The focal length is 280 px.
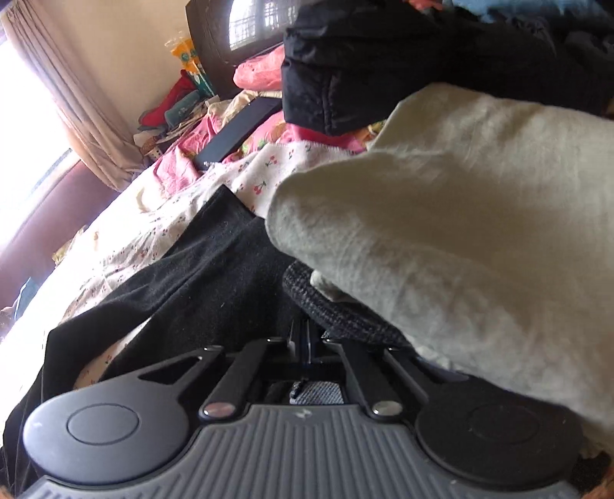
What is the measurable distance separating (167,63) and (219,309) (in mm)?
2025

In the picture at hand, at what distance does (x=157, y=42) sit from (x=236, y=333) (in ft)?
6.643

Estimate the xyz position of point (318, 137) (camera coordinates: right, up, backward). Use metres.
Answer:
(0.018, 0.132, -0.297)

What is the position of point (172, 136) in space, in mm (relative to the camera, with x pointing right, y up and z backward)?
(-643, 606, -1231)

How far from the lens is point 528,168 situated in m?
0.112

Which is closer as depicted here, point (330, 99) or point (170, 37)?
point (330, 99)

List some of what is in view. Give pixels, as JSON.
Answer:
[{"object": "dark knit garment", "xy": [338, 307]}, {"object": "pale green cloth", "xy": [460, 230]}]

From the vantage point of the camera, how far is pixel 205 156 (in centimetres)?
59.1

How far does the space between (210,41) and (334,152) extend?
1.096 meters

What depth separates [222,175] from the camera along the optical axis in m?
0.399

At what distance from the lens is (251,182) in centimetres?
34.1

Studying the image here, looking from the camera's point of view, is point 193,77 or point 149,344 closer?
point 149,344

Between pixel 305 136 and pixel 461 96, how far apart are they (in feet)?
0.609

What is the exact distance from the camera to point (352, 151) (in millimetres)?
275

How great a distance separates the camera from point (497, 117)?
0.133 m

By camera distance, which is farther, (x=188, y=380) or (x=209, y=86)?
(x=209, y=86)

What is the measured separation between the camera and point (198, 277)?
228mm

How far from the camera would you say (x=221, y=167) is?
1.633 ft
